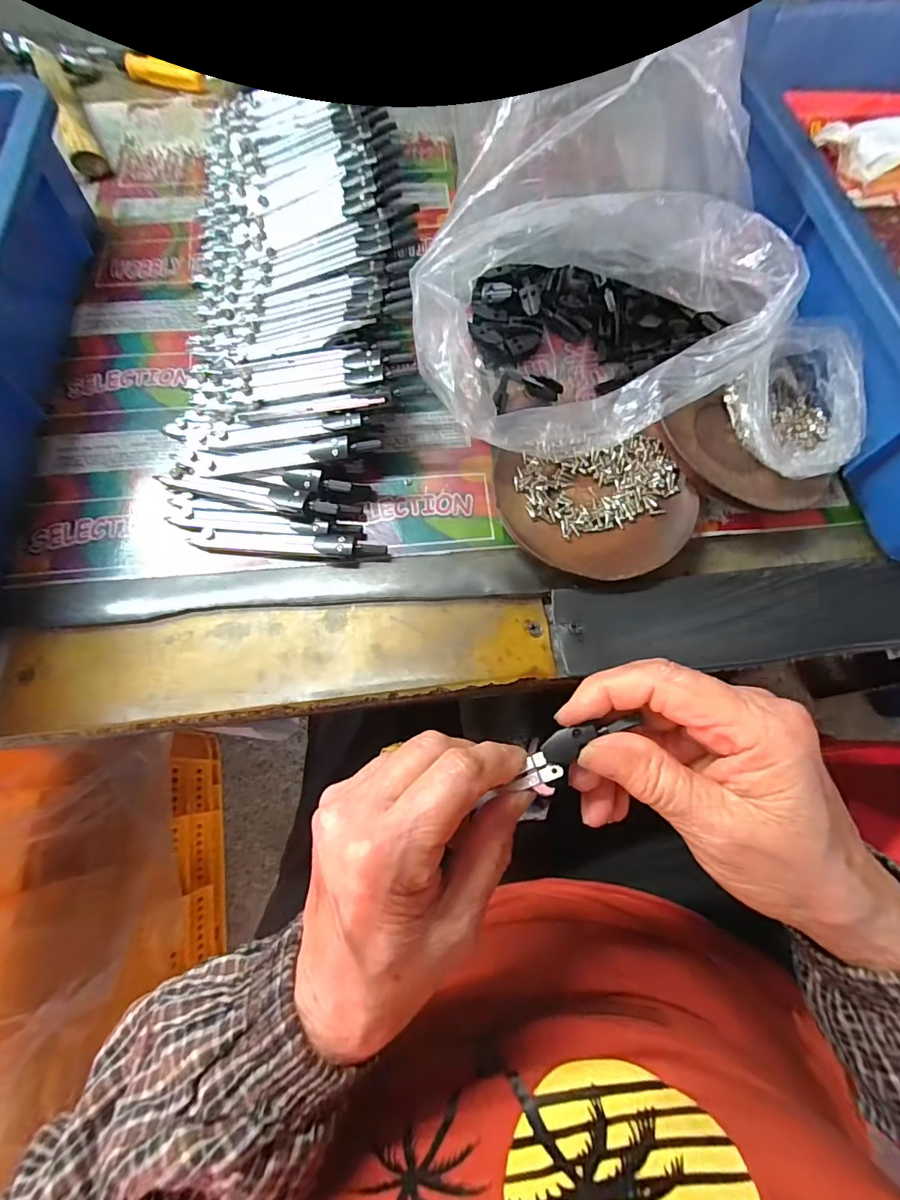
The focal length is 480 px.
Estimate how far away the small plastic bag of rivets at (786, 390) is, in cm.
27.6
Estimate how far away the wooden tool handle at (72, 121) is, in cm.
39.0
